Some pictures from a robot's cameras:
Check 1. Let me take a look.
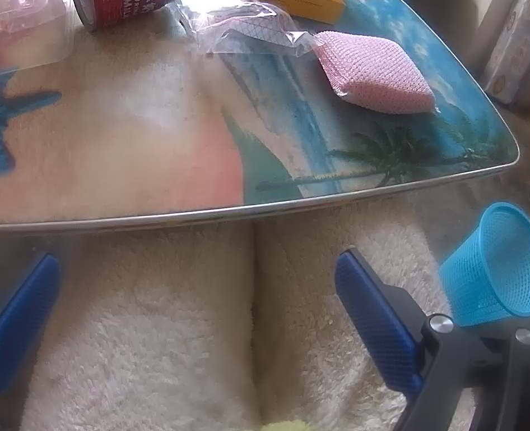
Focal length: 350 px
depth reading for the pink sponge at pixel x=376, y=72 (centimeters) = 24.2
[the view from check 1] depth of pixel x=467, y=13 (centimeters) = 108.6
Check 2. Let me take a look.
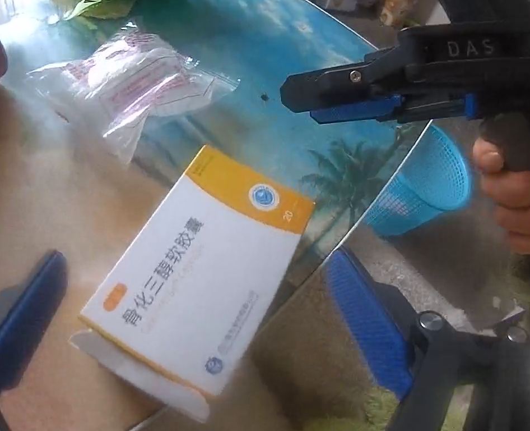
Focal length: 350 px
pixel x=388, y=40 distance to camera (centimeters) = 133.5
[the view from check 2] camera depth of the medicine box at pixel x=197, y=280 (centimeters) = 14.8
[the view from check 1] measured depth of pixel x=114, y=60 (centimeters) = 23.8
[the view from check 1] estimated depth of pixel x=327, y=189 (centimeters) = 22.0
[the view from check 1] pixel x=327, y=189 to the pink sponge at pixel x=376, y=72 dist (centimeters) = 10.5
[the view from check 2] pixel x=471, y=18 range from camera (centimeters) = 15.2
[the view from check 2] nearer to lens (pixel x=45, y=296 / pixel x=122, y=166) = pixel x=45, y=296
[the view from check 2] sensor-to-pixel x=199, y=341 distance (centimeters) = 13.6
